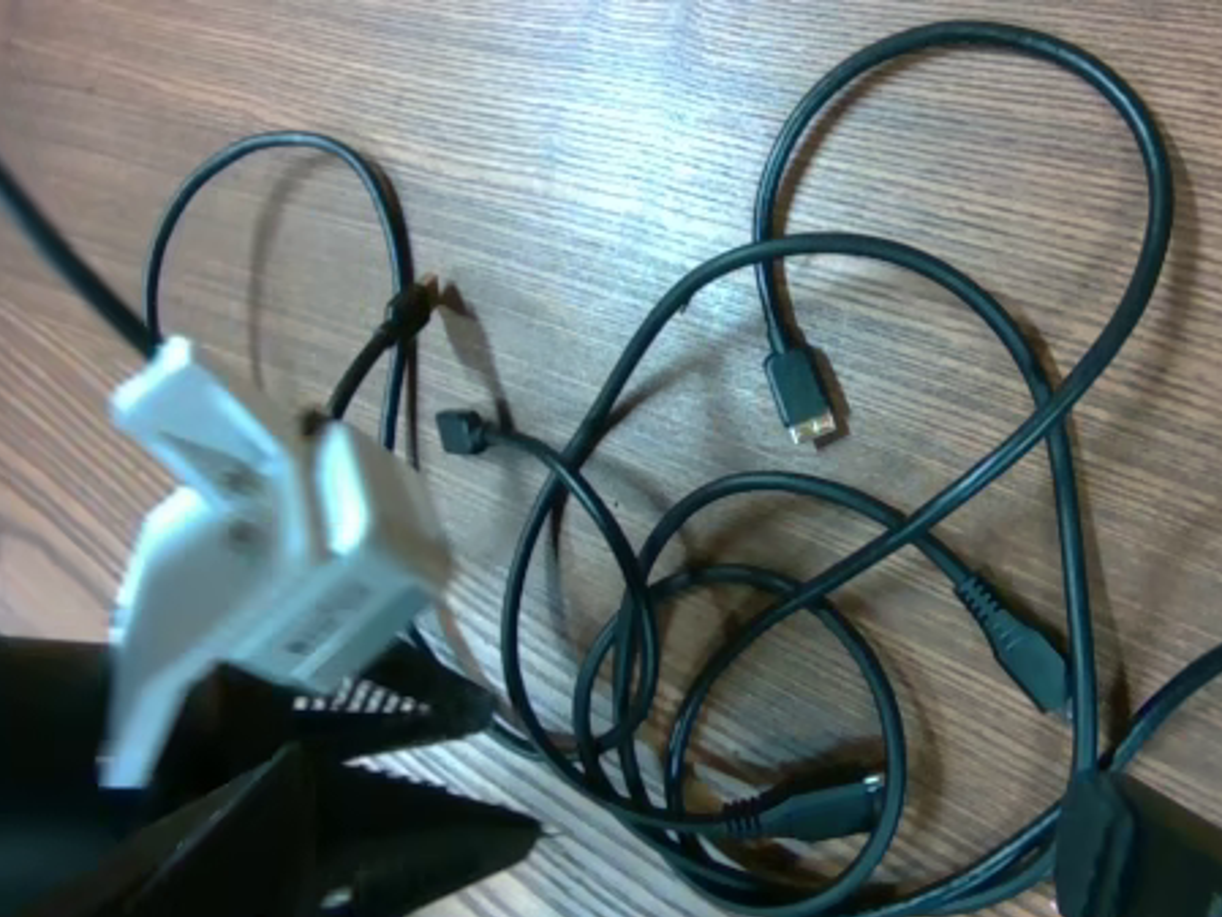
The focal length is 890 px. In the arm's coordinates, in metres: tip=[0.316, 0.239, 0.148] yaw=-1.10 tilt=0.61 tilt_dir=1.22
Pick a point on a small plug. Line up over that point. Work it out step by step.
Small plug: pixel (796, 376)
Going straight down, the gripper lands at: (955, 622)
Offset right in the image ≈ -0.043 m
Offset up in the image ≈ 0.068 m
Image right, in the arm's axes = (cos(yaw), sin(yaw)) = (cos(-1.10), sin(-1.10)) = (0.454, -0.891)
Image up, in the arm's axes = (-sin(yaw), cos(yaw)) = (0.891, 0.454)
Move = offset right × image right + offset up × image up = -0.043 × (0.454, -0.891) + 0.068 × (0.891, 0.454) = (0.041, 0.069) m
Goal = tip + move = (0.316, 0.239) + (0.041, 0.069) = (0.357, 0.308) m
Length of the move = √(0.041² + 0.069²) = 0.080 m
Lined up to begin with (within 0.02 m)? 0.080 ≥ 0.02, so no
